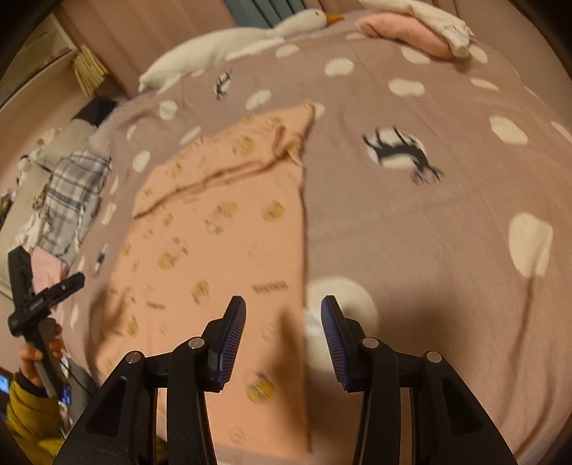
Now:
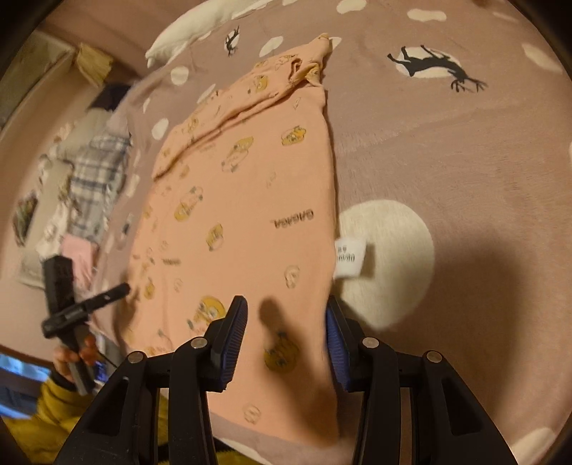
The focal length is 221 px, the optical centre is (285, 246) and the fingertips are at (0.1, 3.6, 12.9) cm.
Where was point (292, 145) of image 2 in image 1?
[272, 221]
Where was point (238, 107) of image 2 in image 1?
[223, 167]
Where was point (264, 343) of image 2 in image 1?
[246, 380]
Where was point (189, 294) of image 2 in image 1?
[176, 338]
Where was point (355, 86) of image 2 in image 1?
[330, 169]
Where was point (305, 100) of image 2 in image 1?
[285, 177]
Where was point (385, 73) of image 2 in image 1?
[357, 158]
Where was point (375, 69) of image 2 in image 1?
[350, 151]
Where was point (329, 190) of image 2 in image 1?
[300, 268]
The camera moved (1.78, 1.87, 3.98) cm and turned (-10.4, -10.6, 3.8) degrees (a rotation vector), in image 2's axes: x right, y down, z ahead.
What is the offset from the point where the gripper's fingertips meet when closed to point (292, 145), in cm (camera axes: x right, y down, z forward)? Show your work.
In image 1: (272, 221)
Lens distortion: too large to triangulate
Estimated depth ≈ 16.6 cm
Right of the camera ≈ 0.6 cm
Down from the camera ≈ -8.2 cm
Offset = (right, down, depth) - fingertips = (0.6, -8.2, 16.6) - (0.1, 3.6, 12.9) = (0.5, -11.8, 3.7) cm
Is that point where the fingertips would close? no
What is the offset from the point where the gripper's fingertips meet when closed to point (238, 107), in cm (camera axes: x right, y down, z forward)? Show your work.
In image 1: (223, 167)
Lens distortion: too large to triangulate
Estimated depth ≈ 24.6 cm
Right of the camera ≈ -6.2 cm
Down from the camera ≈ -18.3 cm
Offset = (right, down, depth) - fingertips = (-6.2, -18.3, 24.6) - (0.1, 3.6, 12.9) = (-6.3, -21.9, 11.7) cm
Is that point where the fingertips would close? no
